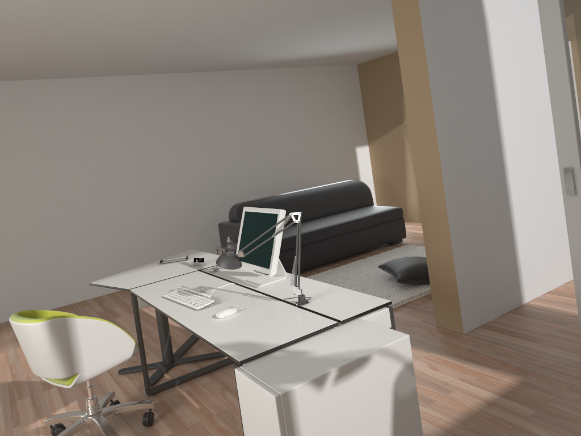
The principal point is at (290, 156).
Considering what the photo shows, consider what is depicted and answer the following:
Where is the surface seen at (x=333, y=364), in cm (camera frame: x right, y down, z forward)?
(15, 75, 181)

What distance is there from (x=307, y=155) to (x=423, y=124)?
4.23m

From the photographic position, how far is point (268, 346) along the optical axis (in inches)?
78.8

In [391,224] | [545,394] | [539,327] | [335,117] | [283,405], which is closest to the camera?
[283,405]

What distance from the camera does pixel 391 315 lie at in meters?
2.33

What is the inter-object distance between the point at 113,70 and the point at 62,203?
166 centimetres

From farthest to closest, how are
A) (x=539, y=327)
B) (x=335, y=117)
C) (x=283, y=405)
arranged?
(x=335, y=117) → (x=539, y=327) → (x=283, y=405)

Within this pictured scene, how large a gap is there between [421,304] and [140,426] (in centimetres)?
237

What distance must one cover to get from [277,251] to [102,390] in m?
1.73

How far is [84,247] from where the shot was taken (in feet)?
19.4

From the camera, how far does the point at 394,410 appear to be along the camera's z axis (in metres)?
1.90

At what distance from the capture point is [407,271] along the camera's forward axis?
14.9ft

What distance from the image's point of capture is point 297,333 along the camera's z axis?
2.10 meters

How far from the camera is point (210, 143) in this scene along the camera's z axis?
6851 millimetres

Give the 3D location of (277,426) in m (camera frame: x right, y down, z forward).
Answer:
(-0.04, 0.89, 1.64)

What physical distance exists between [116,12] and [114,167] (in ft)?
9.43

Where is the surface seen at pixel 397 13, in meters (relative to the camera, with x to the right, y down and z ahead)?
(0.77, -1.02, 3.60)

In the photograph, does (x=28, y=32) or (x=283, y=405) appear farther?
(x=28, y=32)

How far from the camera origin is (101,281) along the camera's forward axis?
360 centimetres

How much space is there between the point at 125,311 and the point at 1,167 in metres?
2.13

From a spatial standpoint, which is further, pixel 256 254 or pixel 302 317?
pixel 256 254

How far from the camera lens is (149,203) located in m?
6.36
